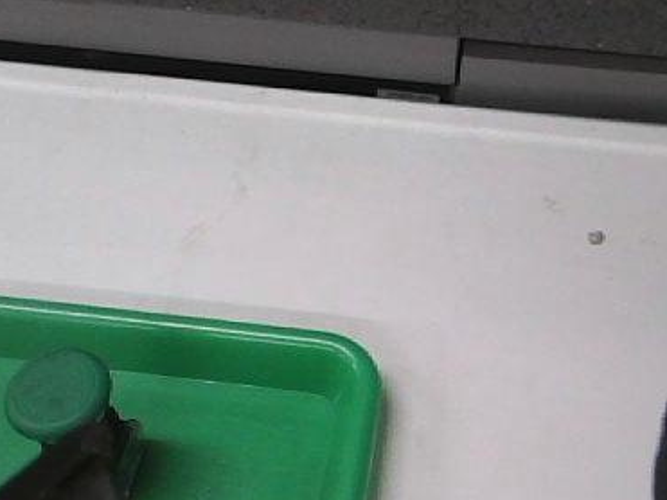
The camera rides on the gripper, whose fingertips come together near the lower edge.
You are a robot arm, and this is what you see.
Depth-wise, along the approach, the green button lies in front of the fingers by 192 mm.
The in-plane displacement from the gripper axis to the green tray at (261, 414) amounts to 59 mm to the left and 152 mm down.
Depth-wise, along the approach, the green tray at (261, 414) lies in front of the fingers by 260 mm.
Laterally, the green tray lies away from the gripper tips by 59 mm to the left.
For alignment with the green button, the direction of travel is left.
